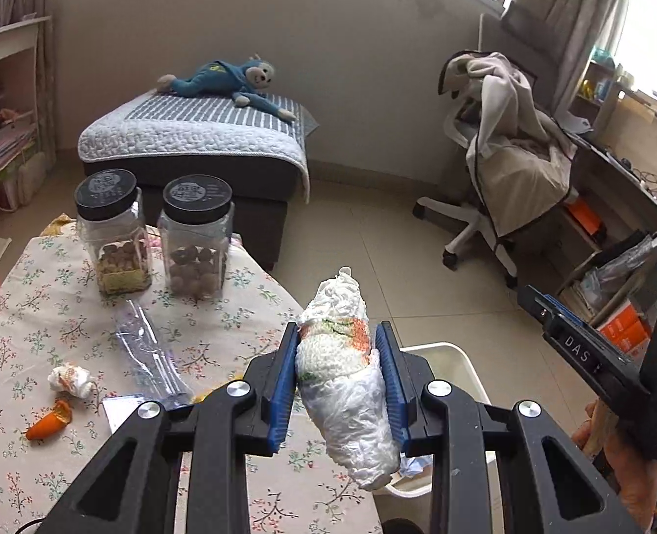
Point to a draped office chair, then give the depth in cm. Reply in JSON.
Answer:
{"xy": [507, 154], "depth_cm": 77.8}

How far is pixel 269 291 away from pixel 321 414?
409 mm

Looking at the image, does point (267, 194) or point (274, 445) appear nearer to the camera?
point (274, 445)

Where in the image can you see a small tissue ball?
[71,378]

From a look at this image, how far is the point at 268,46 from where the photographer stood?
895mm

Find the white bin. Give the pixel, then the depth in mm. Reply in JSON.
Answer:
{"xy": [463, 365], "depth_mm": 465}

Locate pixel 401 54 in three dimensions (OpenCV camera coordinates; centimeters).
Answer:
(29.0, -86.2, 97.9)

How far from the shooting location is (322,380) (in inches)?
3.79

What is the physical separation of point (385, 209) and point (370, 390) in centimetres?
126.2

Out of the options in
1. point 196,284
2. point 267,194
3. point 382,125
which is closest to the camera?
point 196,284

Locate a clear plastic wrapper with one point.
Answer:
(150, 350)

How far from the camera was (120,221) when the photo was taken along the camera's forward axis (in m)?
0.314

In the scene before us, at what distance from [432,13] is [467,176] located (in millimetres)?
799

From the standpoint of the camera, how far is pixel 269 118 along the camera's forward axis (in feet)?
2.279

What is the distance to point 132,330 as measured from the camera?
324 mm

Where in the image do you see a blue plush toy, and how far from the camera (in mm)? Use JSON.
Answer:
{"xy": [228, 81], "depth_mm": 741}

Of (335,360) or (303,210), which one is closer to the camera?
(335,360)

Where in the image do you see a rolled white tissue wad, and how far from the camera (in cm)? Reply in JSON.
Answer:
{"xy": [345, 389], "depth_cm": 9.2}

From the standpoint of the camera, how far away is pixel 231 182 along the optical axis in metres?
0.629

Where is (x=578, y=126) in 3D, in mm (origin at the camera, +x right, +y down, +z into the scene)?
(1256, -701, 1005)

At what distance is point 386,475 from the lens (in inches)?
3.22

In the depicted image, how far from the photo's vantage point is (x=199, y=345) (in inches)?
14.73

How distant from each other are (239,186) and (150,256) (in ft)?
0.937
